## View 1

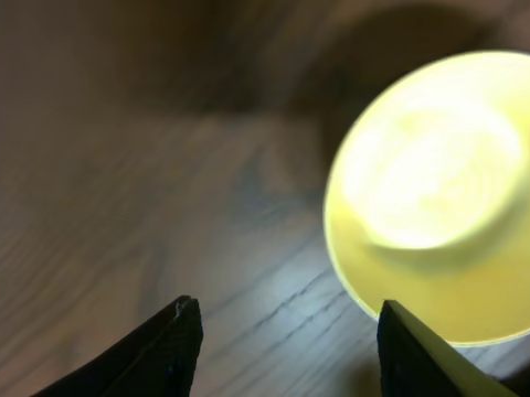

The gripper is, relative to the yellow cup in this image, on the left.
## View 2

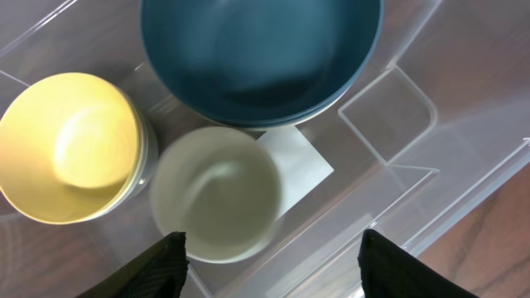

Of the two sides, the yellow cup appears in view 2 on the left.
